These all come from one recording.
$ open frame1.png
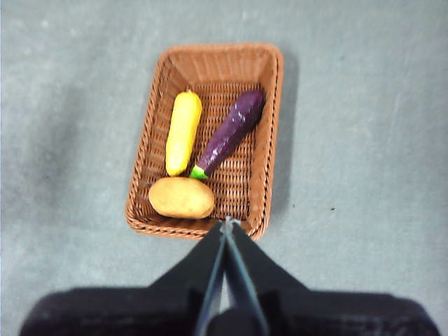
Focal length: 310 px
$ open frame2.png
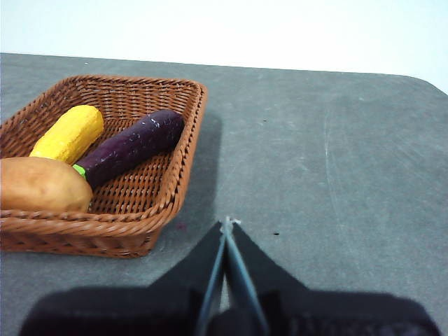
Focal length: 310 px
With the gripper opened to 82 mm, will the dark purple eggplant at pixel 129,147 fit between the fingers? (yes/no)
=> Yes
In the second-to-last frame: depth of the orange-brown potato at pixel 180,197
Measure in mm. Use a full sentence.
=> The orange-brown potato at pixel 180,197 appears at a camera distance of 407 mm.
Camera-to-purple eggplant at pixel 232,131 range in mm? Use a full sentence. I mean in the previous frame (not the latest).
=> From where the picture was taken, the purple eggplant at pixel 232,131 is about 448 mm away.
